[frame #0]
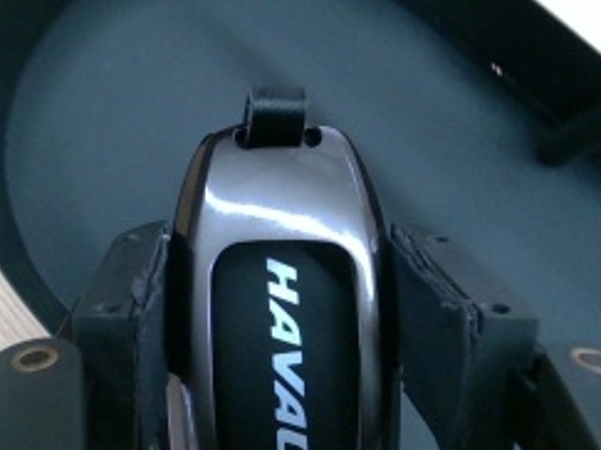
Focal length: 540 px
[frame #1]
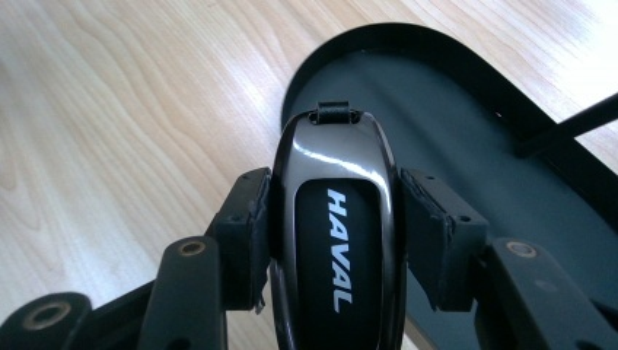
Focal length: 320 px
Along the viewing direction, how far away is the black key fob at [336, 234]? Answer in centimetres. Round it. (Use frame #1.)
9 centimeters
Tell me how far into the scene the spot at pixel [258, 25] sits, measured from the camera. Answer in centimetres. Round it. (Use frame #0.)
18 centimeters
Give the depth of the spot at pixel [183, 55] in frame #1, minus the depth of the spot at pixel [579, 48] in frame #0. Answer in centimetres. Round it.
10 centimeters
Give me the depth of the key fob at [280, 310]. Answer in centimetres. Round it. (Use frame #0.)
9 centimeters
